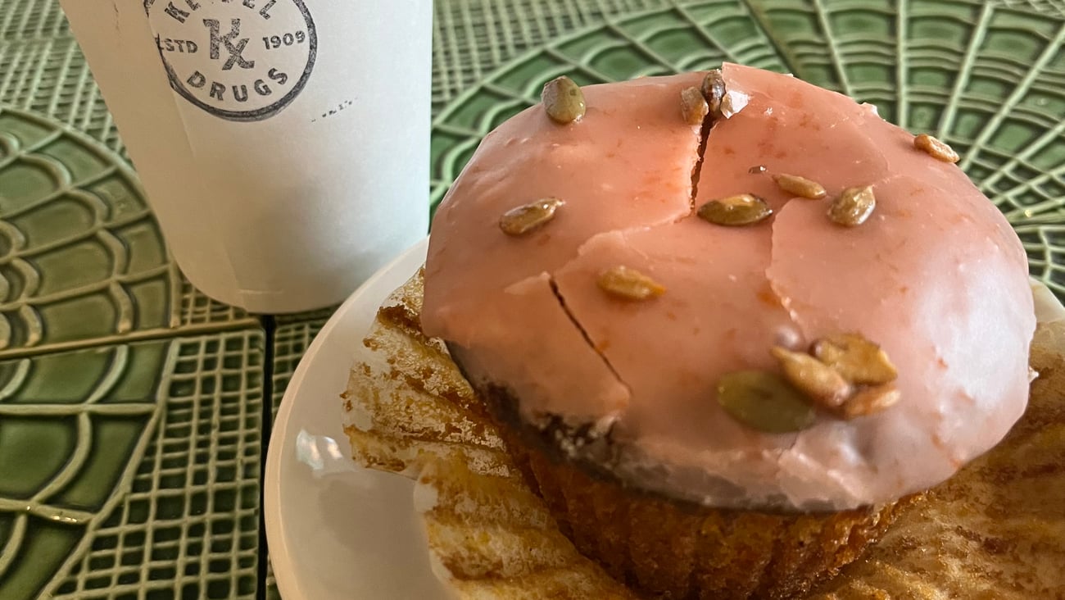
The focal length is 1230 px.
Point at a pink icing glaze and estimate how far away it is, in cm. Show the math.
Pixel: (734, 291)
Edges: (436, 231), (1023, 347)
Apparent size = sqrt((1023 - 436)^2 + (347 - 231)^2) = 598 px
Actual size: about 8.1 cm
Depth = focal length * actual size / apparent size = 1230 * 8.1 / 598 = 16.7 cm
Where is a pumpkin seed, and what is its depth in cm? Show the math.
Pixel: (765, 402)
Edges: (718, 384), (815, 420)
Apparent size = sqrt((815 - 718)^2 + (420 - 384)^2) = 103 px
Actual size: about 1.3 cm
Depth = focal length * actual size / apparent size = 1230 * 1.3 / 103 = 15.5 cm
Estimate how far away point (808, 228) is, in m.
0.17
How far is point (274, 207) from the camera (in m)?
0.23
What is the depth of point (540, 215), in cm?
17.3
